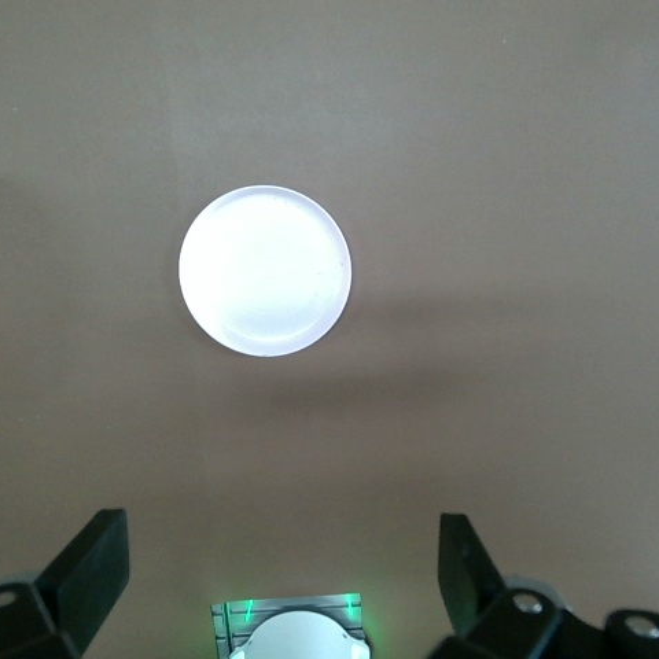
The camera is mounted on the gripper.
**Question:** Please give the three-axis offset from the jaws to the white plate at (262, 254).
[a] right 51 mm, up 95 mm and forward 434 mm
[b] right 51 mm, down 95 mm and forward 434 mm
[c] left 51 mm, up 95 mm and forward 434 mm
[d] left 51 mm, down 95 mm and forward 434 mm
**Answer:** c

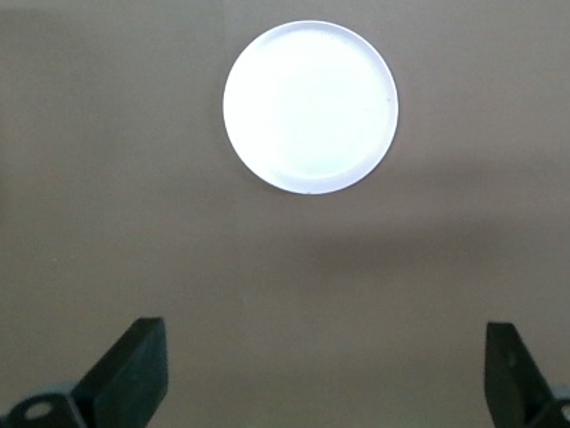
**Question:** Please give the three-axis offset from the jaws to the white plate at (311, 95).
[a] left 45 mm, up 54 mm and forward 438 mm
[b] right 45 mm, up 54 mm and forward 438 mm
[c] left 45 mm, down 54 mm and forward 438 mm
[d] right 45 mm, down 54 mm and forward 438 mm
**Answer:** a

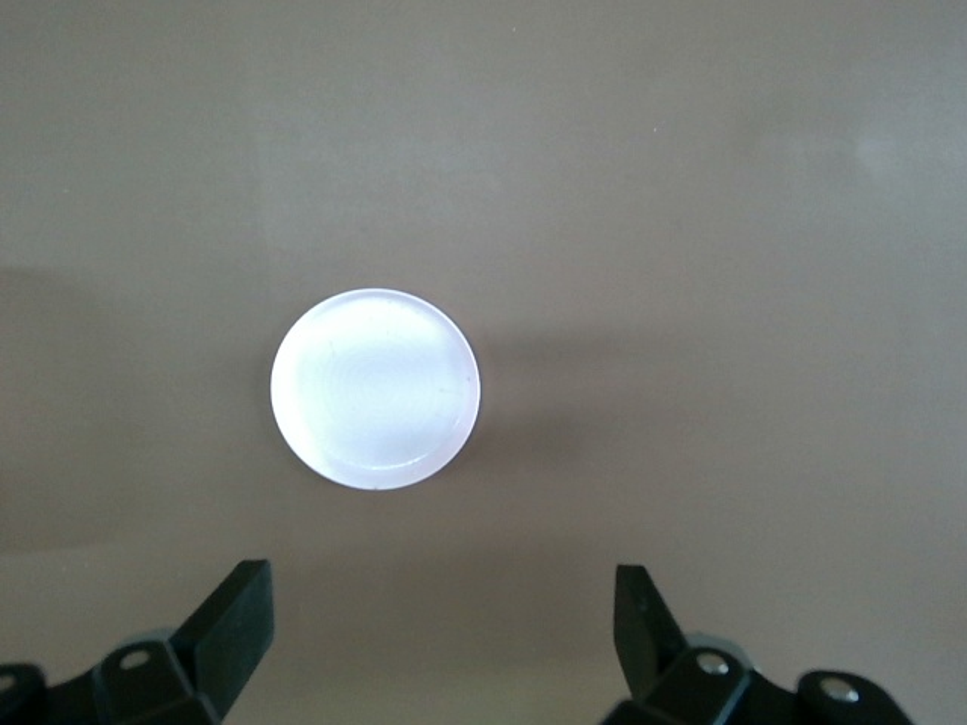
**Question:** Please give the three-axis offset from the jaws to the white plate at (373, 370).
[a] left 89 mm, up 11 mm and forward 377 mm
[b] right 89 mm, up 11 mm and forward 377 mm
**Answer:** a

